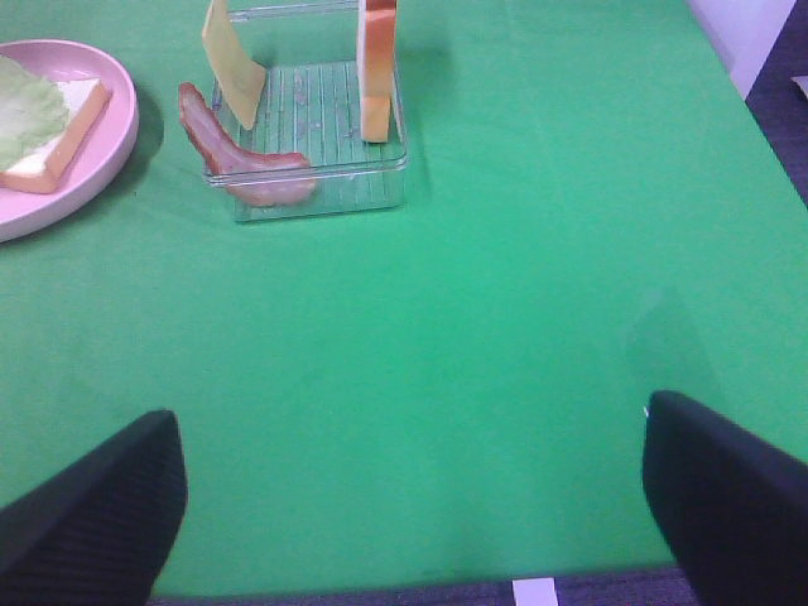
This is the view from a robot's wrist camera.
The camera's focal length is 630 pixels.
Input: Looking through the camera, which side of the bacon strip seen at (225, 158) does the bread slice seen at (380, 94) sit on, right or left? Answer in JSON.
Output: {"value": "right"}
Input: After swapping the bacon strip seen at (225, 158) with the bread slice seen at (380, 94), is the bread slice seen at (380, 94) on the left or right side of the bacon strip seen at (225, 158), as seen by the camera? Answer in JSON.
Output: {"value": "left"}
